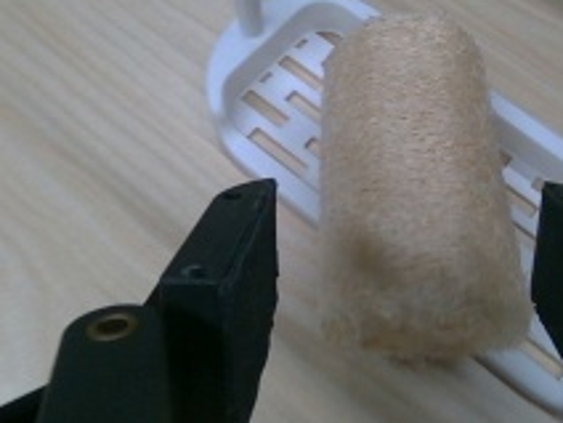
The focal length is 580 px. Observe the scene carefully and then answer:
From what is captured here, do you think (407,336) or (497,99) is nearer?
(407,336)

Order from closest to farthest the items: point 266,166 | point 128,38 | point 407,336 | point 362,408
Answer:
point 407,336 < point 362,408 < point 266,166 < point 128,38

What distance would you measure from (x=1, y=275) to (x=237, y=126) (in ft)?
0.263

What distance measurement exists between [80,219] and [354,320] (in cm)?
9.6

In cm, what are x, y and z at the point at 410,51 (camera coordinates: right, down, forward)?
(3.2, -3.9, 13.7)

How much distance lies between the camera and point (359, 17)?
0.603 feet

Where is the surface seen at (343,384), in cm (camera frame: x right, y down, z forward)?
(1.8, 4.7, 16.0)

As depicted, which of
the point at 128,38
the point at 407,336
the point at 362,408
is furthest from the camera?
the point at 128,38

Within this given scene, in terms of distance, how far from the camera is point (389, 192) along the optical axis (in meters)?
0.128

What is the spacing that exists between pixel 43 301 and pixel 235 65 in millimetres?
87

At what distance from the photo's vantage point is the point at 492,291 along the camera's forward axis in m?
0.107

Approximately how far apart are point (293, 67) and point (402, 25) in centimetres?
5.8

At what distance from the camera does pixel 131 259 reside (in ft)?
0.574

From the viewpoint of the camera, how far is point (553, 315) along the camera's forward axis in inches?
3.67

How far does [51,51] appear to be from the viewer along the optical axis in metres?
0.201

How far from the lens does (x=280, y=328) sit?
0.545 ft

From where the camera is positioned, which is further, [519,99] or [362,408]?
[519,99]

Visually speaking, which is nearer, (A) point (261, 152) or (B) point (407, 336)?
(B) point (407, 336)

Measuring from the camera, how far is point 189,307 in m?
0.073

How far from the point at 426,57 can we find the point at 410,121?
18 mm

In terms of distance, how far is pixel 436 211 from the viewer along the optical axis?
4.85 inches

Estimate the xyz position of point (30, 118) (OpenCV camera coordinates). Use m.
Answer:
(-0.079, -0.030, 0.193)

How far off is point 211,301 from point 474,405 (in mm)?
112
